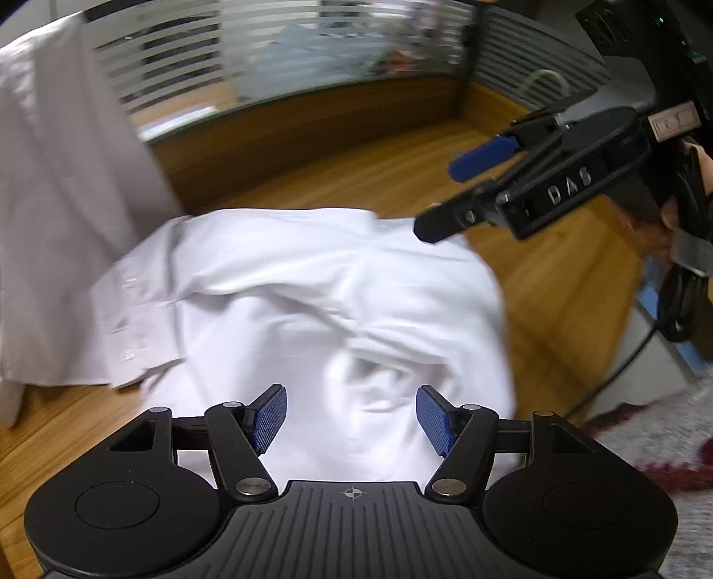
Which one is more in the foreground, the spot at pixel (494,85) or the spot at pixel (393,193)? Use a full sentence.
From the camera's viewpoint, the closer of the spot at pixel (494,85) and the spot at pixel (393,193) is the spot at pixel (393,193).
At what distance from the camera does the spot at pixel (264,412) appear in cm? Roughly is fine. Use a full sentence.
Along the camera's viewing axis, the spot at pixel (264,412) is 11 centimetres out.
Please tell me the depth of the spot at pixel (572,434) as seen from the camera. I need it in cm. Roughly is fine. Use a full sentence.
The spot at pixel (572,434) has a depth from the camera of 8 centimetres.
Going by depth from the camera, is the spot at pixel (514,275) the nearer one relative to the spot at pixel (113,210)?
no
